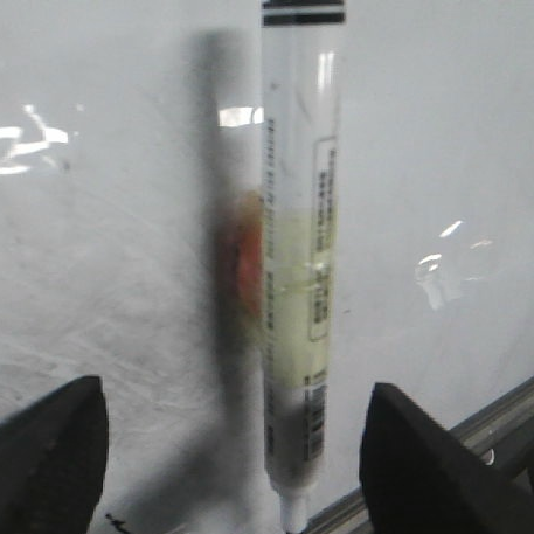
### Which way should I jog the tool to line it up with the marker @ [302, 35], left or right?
right

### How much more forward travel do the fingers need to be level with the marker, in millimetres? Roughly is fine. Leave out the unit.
13

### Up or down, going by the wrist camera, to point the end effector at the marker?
up

